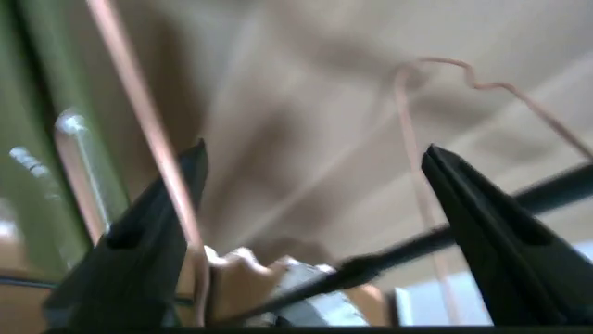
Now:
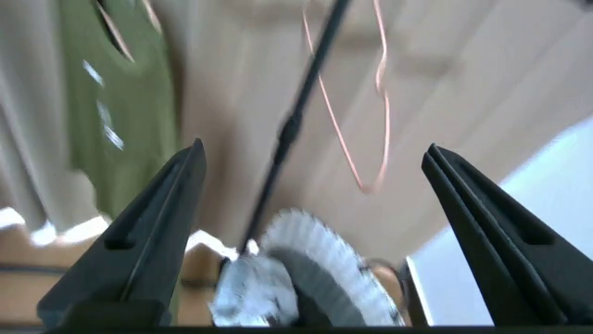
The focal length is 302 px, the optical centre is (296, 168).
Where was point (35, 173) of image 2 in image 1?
out of view
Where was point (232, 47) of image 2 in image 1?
[282, 100]
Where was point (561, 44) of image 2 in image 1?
out of view
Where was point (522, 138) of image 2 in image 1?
[566, 227]
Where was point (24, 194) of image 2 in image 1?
out of view
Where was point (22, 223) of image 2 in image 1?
out of view
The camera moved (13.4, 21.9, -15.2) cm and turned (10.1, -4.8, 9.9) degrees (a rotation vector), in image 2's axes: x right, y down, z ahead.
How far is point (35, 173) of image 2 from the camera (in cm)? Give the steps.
In image 1: out of view, so can't triangulate
Estimated depth ≈ 80.9 cm
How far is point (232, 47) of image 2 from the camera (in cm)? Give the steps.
In image 1: (282, 100)
Lens distortion: small
Corrected for the turn = (282, 100) rotated by (-10.1, 4.8, -9.9) degrees = (301, 155)
Parallax in y = 155 - 47 = 108 px
Pixels from centre = 155 - 168 = -13 px
Depth = (focal length * move down - pixels from centre * move ahead) / parallax = (302 * 21.9 - (-13) * (-15.2)) / 108 = (6613.8 - 197.6) / 108 = 6416.2 / 108 = 59.4 cm
